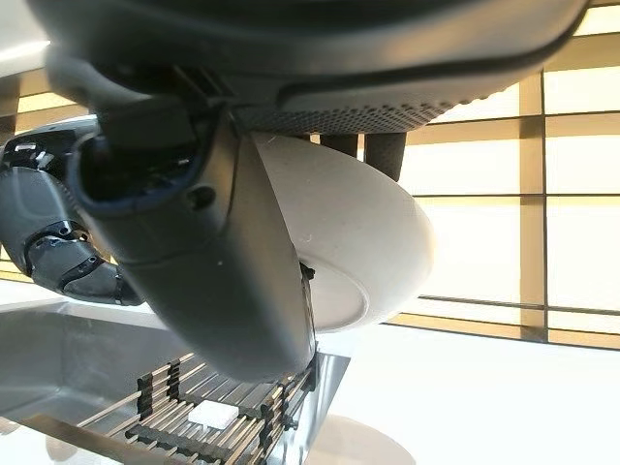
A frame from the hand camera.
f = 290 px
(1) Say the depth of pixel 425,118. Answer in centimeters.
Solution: 7.8 cm
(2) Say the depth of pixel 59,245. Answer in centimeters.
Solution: 18.9 cm
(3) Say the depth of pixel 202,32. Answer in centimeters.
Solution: 3.9 cm
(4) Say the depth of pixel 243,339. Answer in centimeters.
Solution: 6.9 cm
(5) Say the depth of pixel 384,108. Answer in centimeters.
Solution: 6.6 cm
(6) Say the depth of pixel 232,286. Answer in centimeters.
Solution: 6.0 cm
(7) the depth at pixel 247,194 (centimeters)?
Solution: 5.9 cm
